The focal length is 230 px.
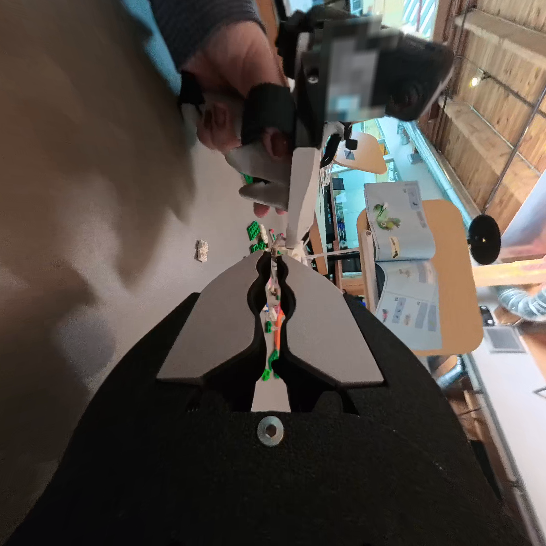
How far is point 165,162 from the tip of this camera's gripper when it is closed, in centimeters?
10.3

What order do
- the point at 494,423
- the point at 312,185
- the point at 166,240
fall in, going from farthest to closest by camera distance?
1. the point at 494,423
2. the point at 166,240
3. the point at 312,185

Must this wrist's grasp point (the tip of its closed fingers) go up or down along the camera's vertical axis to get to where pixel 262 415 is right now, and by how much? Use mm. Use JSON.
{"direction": "down", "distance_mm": 42}

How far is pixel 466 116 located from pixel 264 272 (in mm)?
6289

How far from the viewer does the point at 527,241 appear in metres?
2.462

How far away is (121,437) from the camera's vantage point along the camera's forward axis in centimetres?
5.1

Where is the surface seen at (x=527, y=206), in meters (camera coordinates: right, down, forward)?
(2.224, -0.585, 2.000)

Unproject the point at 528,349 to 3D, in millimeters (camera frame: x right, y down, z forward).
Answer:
(3429, 1020, 3070)

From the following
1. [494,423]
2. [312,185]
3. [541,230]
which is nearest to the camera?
[312,185]

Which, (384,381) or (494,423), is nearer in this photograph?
(384,381)

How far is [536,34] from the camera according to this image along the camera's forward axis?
2861mm

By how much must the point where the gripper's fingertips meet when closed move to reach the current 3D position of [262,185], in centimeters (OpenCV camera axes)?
(-0.9, -6.0, 4.0)

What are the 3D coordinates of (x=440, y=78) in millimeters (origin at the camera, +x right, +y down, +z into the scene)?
(112, -131, 154)

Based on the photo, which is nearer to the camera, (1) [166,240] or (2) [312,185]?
(2) [312,185]

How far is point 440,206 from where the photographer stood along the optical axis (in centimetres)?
52.7

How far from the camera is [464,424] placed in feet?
11.965

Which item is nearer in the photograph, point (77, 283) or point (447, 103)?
point (77, 283)

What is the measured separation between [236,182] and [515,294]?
375.6cm

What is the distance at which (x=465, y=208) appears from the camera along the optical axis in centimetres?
362.1

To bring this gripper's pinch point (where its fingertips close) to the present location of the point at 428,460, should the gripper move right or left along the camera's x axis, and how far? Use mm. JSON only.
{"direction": "right", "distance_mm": 31}

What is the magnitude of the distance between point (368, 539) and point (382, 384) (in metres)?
0.032

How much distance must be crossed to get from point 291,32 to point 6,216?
20.9 cm

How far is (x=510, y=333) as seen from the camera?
3.237 m

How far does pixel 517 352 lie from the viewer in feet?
10.203

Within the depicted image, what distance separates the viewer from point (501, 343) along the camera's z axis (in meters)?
3.212

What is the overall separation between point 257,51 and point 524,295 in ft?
12.410

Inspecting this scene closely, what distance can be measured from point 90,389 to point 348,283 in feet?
10.260
